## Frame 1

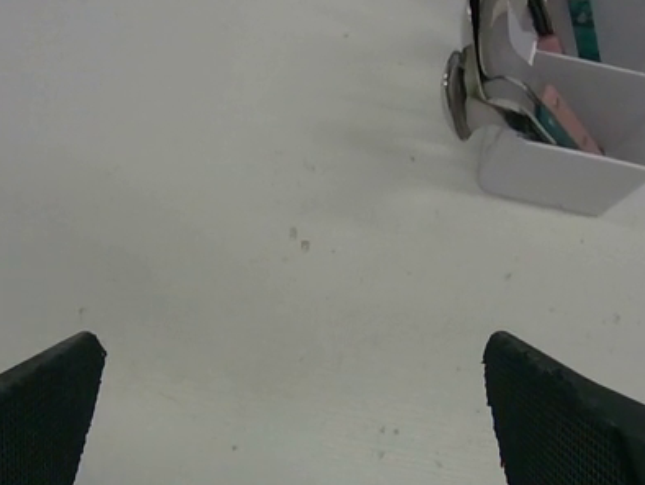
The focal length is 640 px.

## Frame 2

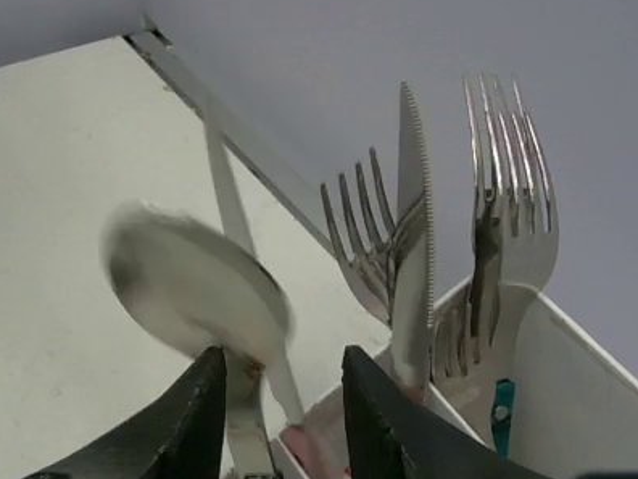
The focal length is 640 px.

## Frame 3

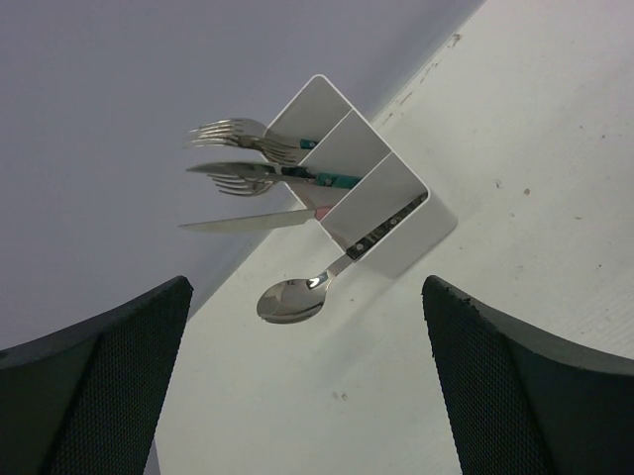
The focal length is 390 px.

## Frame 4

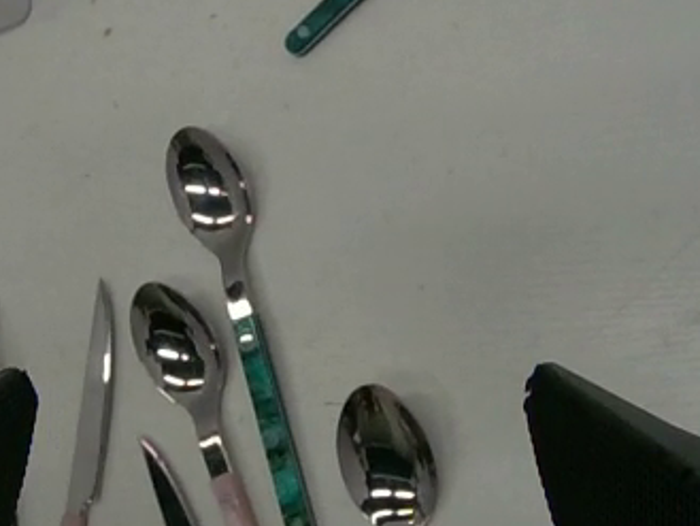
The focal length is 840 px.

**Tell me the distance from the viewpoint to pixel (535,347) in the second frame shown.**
about 9.2 inches

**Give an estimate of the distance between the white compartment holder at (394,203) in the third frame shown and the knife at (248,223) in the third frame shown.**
about 5.8 inches

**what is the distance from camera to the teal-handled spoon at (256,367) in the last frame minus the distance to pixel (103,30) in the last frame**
about -3.7 inches

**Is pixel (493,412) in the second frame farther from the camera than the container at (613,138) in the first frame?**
no

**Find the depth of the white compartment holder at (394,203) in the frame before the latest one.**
about 15.1 inches

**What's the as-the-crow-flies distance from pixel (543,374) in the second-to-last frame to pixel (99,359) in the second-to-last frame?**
about 3.8 inches

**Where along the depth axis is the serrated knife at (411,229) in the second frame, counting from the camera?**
about 8.6 inches

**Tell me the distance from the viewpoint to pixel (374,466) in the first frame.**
about 14.4 inches

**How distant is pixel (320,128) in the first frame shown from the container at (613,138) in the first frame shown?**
about 7.8 inches

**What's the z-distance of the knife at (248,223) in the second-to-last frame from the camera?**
about 13.0 inches

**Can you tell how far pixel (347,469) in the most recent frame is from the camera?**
about 13.4 inches

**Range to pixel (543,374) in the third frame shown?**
about 2.6 inches

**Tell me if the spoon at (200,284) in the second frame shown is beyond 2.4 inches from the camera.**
yes

